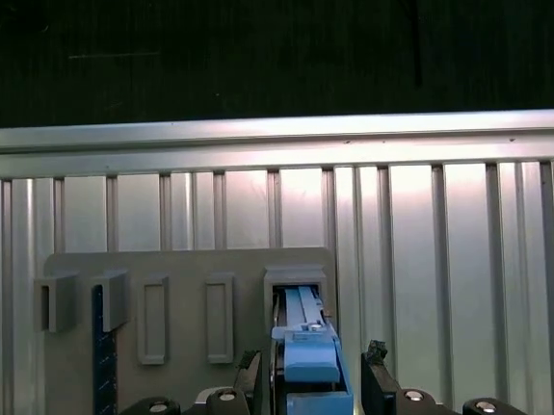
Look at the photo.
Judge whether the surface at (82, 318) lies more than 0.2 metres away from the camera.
yes

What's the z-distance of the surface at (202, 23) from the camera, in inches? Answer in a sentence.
The camera sees the surface at (202, 23) at a depth of 43 inches.

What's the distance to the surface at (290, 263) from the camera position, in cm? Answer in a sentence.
The surface at (290, 263) has a depth from the camera of 27 centimetres.

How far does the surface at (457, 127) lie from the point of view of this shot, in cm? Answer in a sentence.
The distance between the lens and the surface at (457, 127) is 27 centimetres.

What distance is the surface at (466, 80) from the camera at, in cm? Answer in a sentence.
The z-distance from the camera to the surface at (466, 80) is 107 centimetres.

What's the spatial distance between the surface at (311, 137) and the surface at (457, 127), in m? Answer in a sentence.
The 3D distance between the surface at (311, 137) and the surface at (457, 127) comes to 0.11 metres.

